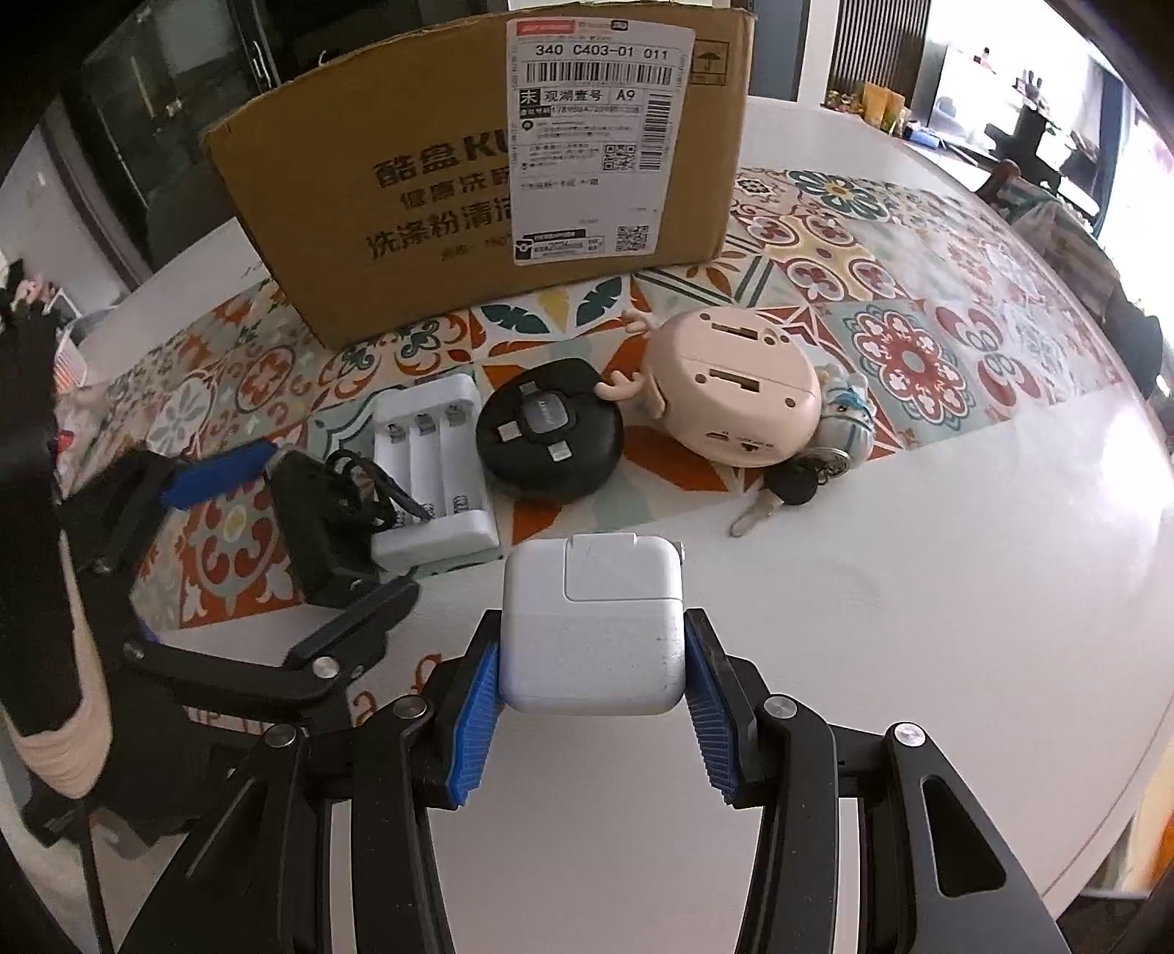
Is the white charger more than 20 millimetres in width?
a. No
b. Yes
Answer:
b
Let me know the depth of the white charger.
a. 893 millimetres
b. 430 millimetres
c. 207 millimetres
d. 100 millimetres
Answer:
d
